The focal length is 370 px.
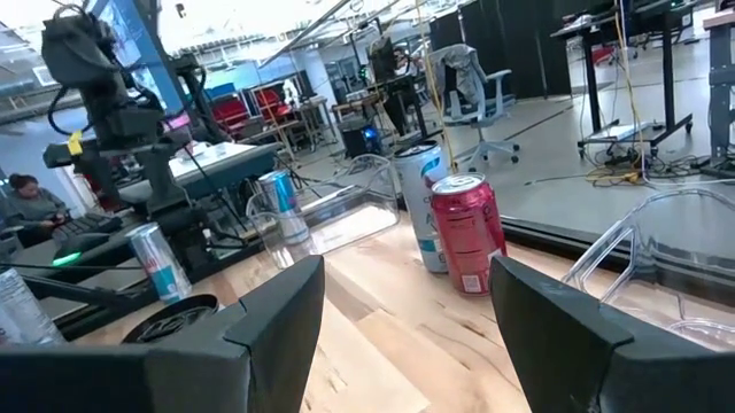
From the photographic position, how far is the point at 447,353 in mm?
336

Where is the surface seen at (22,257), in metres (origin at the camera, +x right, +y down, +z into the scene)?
(-0.993, 0.137, 1.042)

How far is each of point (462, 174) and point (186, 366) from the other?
0.376m

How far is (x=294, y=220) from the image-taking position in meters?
0.608

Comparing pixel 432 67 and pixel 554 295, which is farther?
pixel 432 67

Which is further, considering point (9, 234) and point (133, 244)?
point (9, 234)

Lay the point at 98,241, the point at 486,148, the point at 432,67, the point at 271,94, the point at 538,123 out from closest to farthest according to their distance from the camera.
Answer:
the point at 98,241 → the point at 432,67 → the point at 486,148 → the point at 538,123 → the point at 271,94

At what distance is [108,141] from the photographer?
514 mm

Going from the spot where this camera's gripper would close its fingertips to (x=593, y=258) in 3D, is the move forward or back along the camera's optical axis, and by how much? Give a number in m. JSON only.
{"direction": "forward", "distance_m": 0.127}

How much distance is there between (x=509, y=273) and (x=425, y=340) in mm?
287

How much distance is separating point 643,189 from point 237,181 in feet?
7.478

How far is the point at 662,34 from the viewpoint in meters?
2.387

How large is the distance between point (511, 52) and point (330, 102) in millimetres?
2567

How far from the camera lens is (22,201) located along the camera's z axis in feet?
11.890

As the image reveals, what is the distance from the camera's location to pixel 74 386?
3.4 centimetres

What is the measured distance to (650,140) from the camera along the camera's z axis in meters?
2.549

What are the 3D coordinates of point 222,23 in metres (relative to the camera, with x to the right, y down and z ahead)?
(-1.965, -2.419, 4.803)

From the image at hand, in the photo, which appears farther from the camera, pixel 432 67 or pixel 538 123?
pixel 538 123

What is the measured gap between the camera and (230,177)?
1154 mm

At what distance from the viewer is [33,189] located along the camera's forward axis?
144.79 inches

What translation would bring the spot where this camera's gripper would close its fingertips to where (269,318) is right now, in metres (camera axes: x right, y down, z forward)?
(-0.030, 0.002, -0.041)

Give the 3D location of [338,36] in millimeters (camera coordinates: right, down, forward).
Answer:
(-479, -2376, 5083)

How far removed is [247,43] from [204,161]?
4438mm

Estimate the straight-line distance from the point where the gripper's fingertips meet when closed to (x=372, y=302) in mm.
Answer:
355

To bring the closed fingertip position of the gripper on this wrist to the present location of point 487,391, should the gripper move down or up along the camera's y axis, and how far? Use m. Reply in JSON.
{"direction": "down", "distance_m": 0.123}

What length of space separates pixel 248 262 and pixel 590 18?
3.024 metres

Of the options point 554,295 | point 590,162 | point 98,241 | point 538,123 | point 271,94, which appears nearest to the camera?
point 554,295
